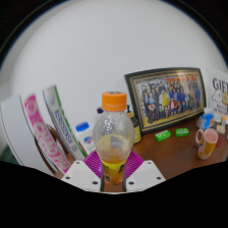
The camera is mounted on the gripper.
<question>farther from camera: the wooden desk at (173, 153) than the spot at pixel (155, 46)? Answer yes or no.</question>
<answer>no</answer>
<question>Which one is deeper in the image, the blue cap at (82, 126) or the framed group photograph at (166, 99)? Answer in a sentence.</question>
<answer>Between the framed group photograph at (166, 99) and the blue cap at (82, 126), the object deeper in the scene is the framed group photograph.</answer>
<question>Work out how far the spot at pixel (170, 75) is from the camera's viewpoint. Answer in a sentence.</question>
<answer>The spot at pixel (170, 75) has a depth from the camera of 41.7 cm.</answer>
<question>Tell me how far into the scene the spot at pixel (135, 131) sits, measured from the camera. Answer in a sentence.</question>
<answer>Relative to the camera, the spot at pixel (135, 131) sits at a depth of 41.5 cm.</answer>
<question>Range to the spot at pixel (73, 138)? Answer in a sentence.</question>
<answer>The spot at pixel (73, 138) lies at roughly 33.7 cm from the camera.</answer>
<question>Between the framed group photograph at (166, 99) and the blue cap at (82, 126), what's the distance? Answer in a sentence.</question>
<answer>In the real scene, the framed group photograph at (166, 99) and the blue cap at (82, 126) are separated by 45.8 cm, point to point.</answer>
